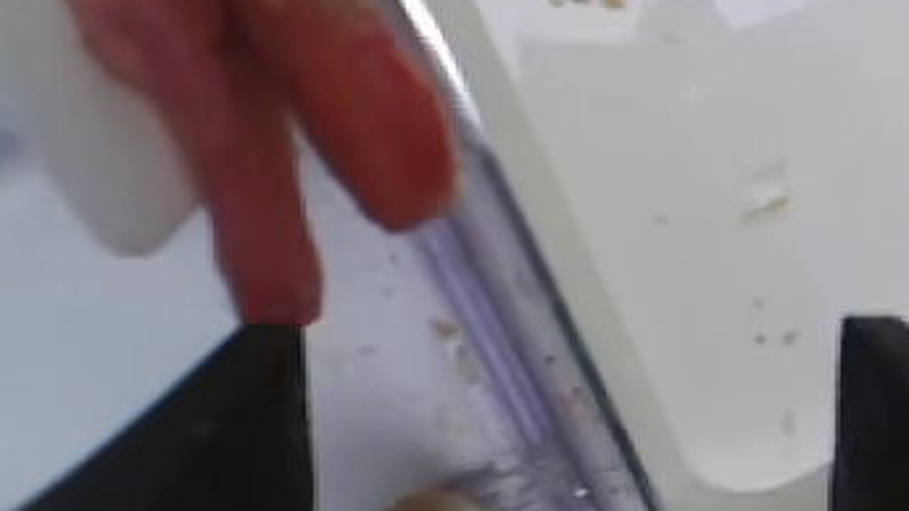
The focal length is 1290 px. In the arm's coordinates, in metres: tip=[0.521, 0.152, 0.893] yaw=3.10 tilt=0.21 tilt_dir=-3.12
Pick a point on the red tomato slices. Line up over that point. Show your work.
Red tomato slices: pixel (193, 46)
Where the gripper would land: (441, 70)
Gap right in the image ≈ -0.036 m
Gap up in the image ≈ 0.020 m
Image right, in the arm's axes = (cos(yaw), sin(yaw)) = (cos(3.10), sin(3.10)) = (-0.999, 0.042)
Image up, in the arm's axes = (-sin(yaw), cos(yaw)) = (-0.042, -0.999)
Move = gap right × image right + gap up × image up = -0.036 × (-0.999, 0.042) + 0.020 × (-0.042, -0.999) = (0.035, -0.021) m
Target = tip + move = (0.521, 0.152) + (0.035, -0.021) = (0.556, 0.131) m
Length of the move = √(0.035² + (-0.021)²) = 0.041 m
Already lined up (within 0.02 m)? 0.041 ≥ 0.02, so no
